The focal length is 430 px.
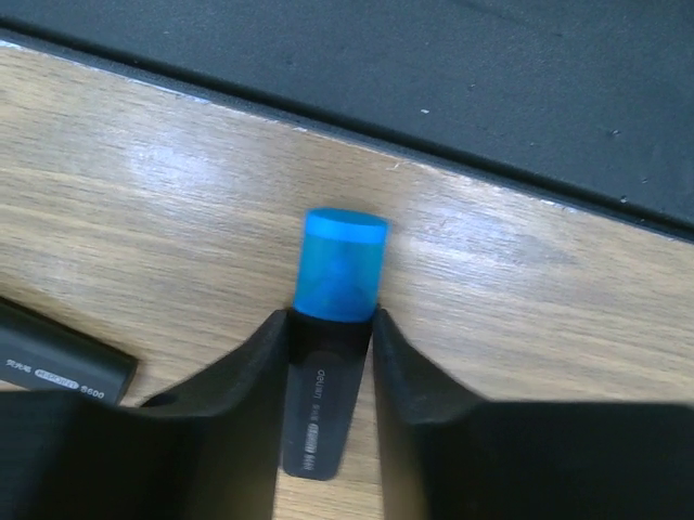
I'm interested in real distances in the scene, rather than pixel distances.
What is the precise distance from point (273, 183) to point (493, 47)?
7.7 cm

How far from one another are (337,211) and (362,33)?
52 mm

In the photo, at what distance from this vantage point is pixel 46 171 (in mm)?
134

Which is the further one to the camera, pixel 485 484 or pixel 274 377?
pixel 274 377

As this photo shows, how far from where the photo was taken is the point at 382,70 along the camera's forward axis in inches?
4.87

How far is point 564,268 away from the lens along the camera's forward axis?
14.5 centimetres

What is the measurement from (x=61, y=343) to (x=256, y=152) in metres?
0.096

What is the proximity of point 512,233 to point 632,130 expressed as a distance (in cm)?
4.7

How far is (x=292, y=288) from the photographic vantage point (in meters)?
0.148

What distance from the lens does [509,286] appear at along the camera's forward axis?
0.147 m

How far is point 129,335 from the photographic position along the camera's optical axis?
0.155 m

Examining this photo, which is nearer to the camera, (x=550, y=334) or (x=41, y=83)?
(x=41, y=83)

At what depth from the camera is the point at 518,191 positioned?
136 millimetres

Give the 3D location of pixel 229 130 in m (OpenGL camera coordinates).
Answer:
(-0.037, 0.041, -0.130)

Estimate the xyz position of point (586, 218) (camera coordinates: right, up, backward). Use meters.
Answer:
(0.078, 0.015, -0.138)

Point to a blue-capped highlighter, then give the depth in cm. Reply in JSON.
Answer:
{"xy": [342, 265], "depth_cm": 12.6}

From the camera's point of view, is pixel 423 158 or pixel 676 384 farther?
pixel 676 384

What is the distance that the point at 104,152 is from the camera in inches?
5.20
